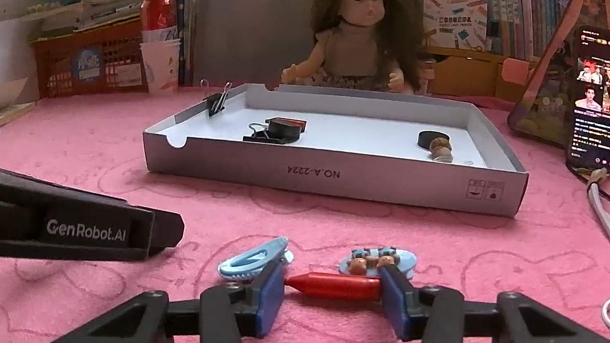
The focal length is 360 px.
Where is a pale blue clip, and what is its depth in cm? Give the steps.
Pixel: (246, 265)
Edge pixels: (220, 276), (286, 249)
Span in pixels = √((286 − 220)² + (276 − 249)²) = 71 px
True span ≈ 3.6 cm
Depth = focal length × true span / span in pixels = 360 × 3.6 / 71 = 18.3 cm
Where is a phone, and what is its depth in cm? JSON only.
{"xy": [603, 89], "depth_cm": 31.5}
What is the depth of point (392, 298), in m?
0.12
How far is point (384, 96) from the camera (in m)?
0.44
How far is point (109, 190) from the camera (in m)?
0.25
